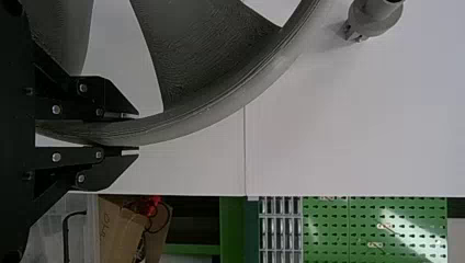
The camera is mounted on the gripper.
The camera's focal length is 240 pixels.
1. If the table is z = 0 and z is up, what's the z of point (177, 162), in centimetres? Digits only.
0.0
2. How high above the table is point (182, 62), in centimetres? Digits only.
28.9
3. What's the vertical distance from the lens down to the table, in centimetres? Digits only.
42.7
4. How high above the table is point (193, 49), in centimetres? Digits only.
29.0
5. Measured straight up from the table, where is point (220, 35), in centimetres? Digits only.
29.0
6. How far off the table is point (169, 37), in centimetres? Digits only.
29.0
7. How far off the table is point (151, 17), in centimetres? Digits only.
29.2
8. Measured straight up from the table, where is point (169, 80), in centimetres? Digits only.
28.8
